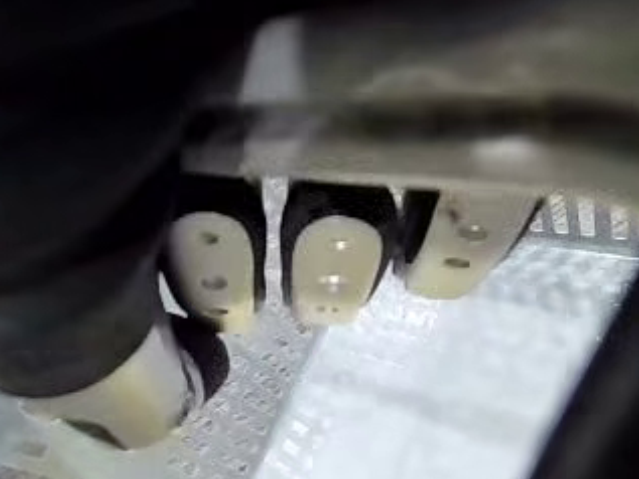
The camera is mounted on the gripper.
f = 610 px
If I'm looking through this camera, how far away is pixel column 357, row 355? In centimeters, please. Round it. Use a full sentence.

Pixel column 357, row 355 is at a depth of 37 cm.

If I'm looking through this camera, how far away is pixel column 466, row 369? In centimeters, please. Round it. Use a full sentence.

Pixel column 466, row 369 is at a depth of 34 cm.

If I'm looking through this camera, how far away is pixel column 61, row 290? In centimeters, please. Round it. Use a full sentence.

Pixel column 61, row 290 is at a depth of 7 cm.

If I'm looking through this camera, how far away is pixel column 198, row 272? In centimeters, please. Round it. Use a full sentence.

Pixel column 198, row 272 is at a depth of 10 cm.

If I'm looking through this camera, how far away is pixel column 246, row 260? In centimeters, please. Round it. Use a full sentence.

Pixel column 246, row 260 is at a depth of 10 cm.

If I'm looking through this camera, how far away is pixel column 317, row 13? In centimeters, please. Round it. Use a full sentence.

Pixel column 317, row 13 is at a depth of 7 cm.

